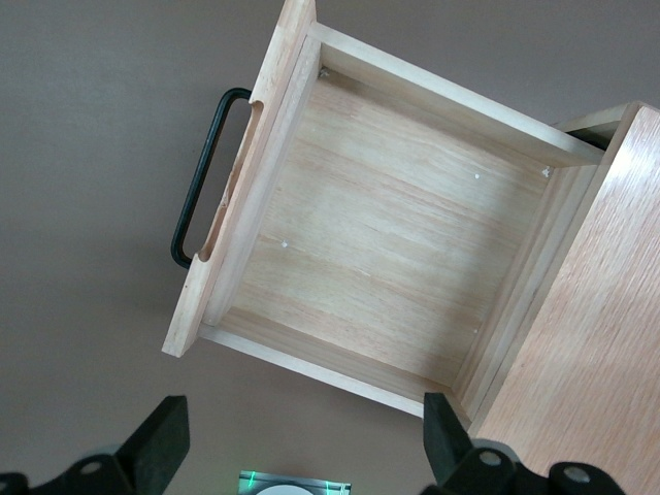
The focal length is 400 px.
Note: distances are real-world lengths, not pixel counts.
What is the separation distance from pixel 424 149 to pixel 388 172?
0.143ft

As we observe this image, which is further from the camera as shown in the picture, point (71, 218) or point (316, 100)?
point (71, 218)

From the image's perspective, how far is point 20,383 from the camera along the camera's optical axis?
669mm

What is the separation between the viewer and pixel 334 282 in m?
0.432

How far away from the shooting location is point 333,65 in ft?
1.223

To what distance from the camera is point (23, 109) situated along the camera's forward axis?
596mm

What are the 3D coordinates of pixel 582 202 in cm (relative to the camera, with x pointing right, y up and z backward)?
(19.7, 4.0, -31.5)

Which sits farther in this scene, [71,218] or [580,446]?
[71,218]

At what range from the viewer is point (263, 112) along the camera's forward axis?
0.305m

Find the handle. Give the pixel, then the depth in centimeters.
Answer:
[201, 180], 36.9 centimeters

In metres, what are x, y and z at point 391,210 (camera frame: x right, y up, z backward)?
(0.061, 0.044, -0.419)

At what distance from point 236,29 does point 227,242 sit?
404mm

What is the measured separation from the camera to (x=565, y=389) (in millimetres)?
328

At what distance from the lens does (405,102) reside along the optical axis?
1.300 feet

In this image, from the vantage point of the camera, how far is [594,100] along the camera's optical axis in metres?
0.608

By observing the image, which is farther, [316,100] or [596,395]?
[316,100]

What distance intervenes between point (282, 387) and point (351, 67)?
520mm

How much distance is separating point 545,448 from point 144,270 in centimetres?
58.6
